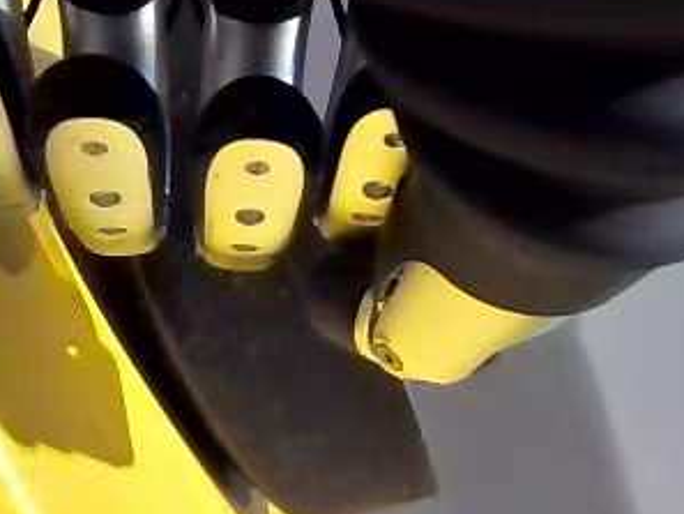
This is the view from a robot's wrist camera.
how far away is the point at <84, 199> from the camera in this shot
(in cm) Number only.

10.7

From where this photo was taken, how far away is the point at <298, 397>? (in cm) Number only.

16.4

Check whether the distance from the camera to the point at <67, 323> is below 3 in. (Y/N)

N

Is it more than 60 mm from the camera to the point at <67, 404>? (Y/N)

Y

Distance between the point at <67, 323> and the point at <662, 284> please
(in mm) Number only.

806

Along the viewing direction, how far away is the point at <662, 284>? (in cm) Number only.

82.1

